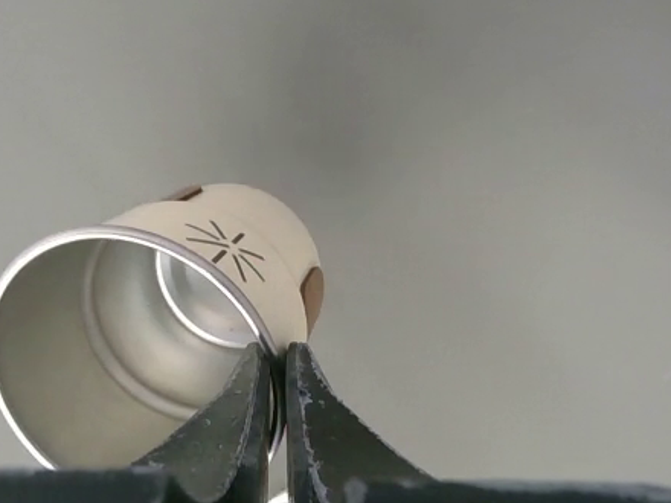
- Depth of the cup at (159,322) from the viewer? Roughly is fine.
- 184 mm
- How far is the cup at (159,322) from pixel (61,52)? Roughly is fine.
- 220 mm
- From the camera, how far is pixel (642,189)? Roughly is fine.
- 226 mm
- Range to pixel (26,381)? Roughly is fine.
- 152 mm
